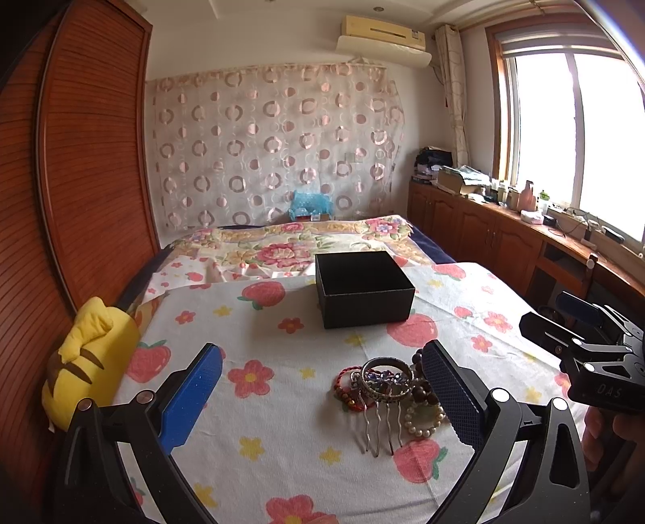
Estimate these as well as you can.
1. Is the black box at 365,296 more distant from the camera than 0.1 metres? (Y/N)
Y
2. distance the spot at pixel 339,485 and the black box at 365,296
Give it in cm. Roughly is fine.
23 centimetres
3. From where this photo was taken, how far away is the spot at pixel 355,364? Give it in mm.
283 millimetres
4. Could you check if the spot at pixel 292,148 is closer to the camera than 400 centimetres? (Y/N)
Y
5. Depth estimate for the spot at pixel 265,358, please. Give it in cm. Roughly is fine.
29 centimetres
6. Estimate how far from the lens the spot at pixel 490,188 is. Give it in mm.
1526 millimetres
